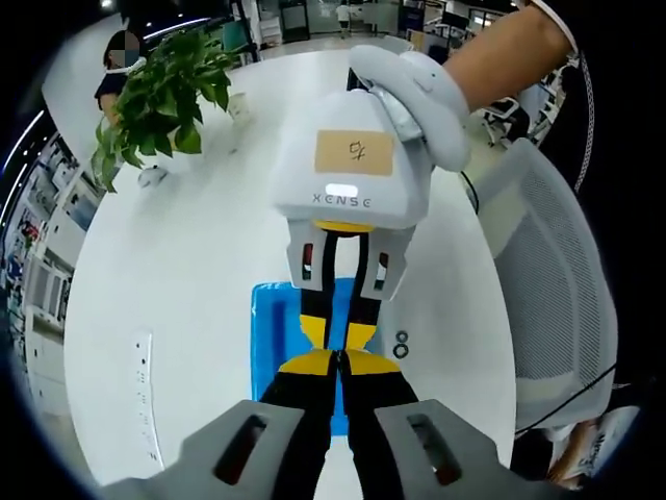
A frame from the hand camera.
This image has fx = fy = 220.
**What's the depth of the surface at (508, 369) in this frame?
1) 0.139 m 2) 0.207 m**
2

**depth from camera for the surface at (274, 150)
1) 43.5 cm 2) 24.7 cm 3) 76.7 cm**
1

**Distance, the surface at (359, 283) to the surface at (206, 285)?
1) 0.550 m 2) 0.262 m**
2

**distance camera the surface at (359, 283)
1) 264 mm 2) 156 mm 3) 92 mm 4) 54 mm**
2

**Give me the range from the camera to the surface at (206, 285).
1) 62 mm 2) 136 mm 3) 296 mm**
3

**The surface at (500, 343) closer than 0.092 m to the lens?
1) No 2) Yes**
1

